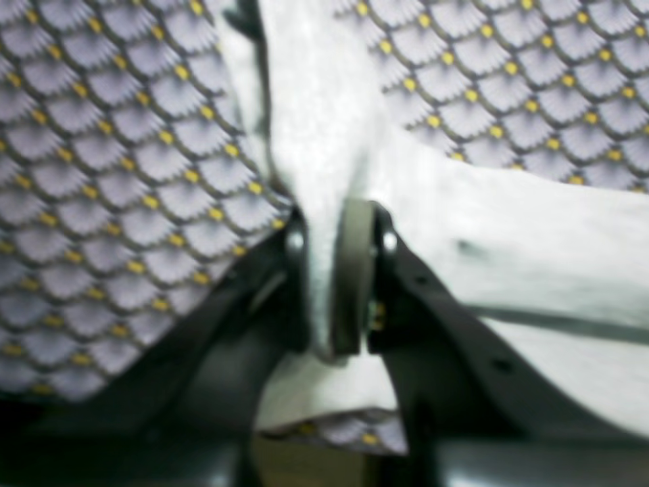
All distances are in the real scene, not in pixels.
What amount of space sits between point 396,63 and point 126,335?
229mm

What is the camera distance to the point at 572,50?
0.726ft

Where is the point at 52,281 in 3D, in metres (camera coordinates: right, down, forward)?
(-0.160, 0.022, 0.218)

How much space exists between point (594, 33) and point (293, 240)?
0.816ft

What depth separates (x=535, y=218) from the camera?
0.21m

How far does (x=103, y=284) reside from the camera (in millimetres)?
218

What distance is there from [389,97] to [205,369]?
0.20 meters

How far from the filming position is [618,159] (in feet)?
0.72

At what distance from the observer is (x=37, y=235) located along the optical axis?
0.713ft

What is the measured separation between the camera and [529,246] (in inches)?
8.08

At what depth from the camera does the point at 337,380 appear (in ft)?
0.69

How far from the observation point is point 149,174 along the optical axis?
0.718 ft

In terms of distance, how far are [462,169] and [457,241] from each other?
5.1 cm

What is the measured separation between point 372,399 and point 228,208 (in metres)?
0.14

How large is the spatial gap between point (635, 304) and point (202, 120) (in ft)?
0.91

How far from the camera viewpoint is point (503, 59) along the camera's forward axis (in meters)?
0.22

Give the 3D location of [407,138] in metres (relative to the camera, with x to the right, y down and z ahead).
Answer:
(0.050, -0.063, 0.220)

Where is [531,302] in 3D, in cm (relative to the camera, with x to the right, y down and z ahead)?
(11.8, 3.4, 20.6)
